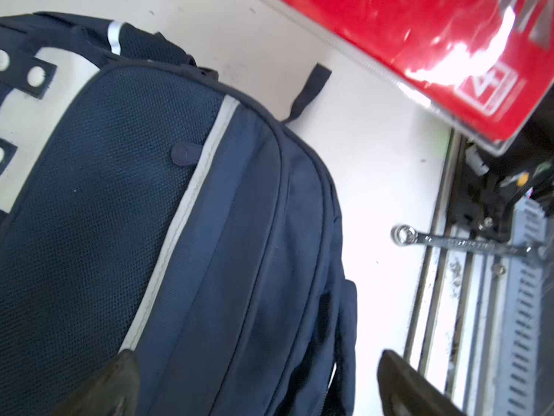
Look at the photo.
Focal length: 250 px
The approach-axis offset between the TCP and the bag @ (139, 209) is 3 inches.
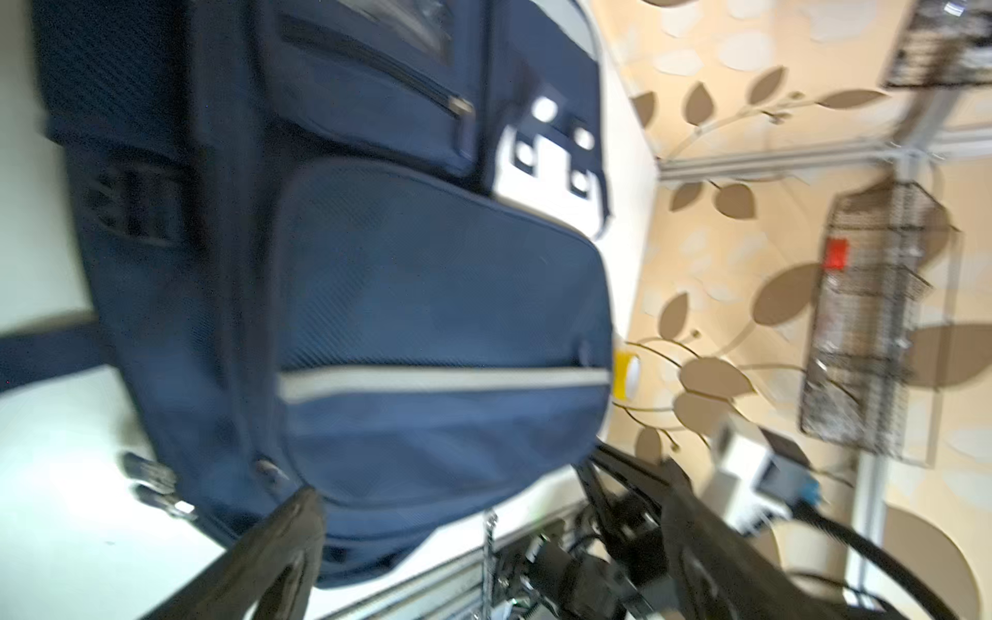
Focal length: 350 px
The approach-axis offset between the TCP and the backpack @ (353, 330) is 3 inches.
